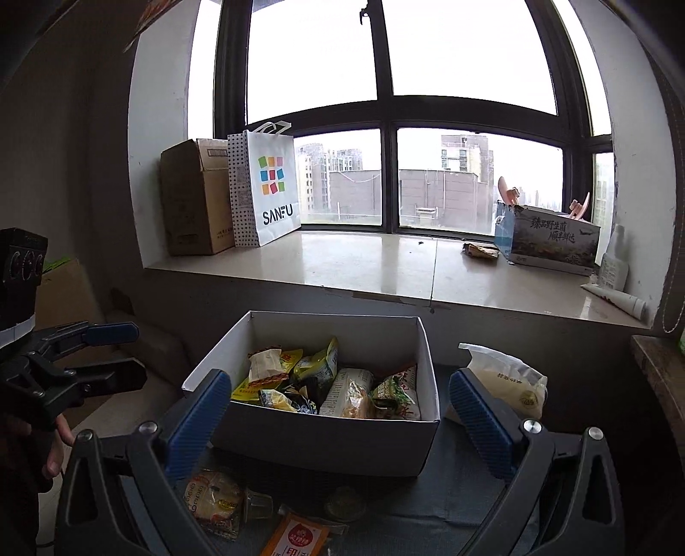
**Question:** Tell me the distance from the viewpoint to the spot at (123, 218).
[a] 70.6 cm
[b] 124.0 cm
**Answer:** a

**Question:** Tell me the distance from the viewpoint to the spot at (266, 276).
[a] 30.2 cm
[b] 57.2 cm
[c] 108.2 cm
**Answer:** b

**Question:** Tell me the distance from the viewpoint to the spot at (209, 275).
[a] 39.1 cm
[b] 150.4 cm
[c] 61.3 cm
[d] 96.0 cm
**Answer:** c

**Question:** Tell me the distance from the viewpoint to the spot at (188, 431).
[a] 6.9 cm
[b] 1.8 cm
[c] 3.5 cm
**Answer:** a

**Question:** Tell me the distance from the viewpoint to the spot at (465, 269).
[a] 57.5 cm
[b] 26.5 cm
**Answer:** a

